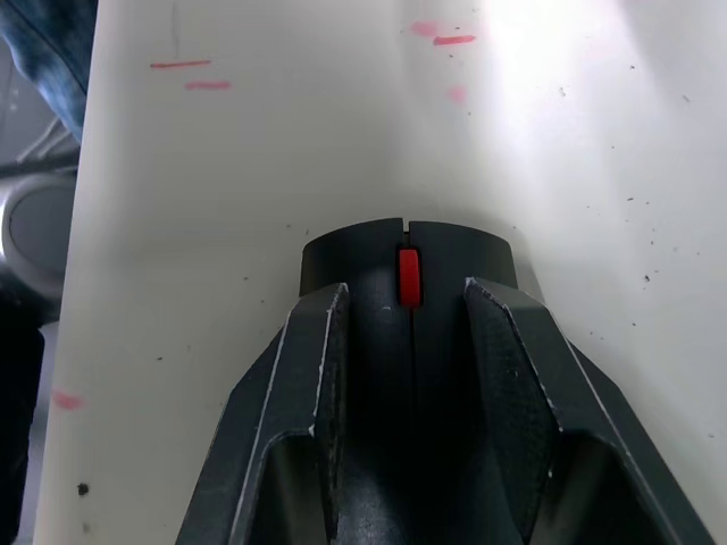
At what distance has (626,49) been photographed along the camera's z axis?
146 mm

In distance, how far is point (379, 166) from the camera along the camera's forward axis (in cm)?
13.7

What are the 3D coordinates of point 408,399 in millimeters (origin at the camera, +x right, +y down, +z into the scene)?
(9, 26, 90)

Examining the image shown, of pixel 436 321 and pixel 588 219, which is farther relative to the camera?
pixel 588 219

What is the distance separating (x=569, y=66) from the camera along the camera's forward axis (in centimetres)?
14.5

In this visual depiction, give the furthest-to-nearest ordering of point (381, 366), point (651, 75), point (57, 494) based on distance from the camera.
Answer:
point (651, 75) > point (57, 494) > point (381, 366)

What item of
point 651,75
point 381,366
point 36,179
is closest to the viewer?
point 381,366

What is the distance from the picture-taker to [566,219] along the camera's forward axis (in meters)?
0.130

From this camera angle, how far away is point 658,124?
0.453ft

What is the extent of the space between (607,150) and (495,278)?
6.5 cm

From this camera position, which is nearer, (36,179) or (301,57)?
(301,57)

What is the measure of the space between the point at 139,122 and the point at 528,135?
127 millimetres

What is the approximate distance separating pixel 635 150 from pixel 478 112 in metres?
0.049

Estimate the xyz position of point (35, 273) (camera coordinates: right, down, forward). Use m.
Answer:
(-0.193, 0.002, 0.262)

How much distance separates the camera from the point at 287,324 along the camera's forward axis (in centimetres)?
7.7

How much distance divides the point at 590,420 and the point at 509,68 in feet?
0.404

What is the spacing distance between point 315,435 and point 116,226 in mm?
111

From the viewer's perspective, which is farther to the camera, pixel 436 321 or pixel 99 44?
pixel 99 44

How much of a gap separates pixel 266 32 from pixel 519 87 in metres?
0.088

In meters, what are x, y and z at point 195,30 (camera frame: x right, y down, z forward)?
(-0.059, -0.085, 0.157)

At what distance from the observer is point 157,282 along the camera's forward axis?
0.427 ft

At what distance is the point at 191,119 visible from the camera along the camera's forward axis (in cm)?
14.7

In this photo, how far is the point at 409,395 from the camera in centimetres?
9.1
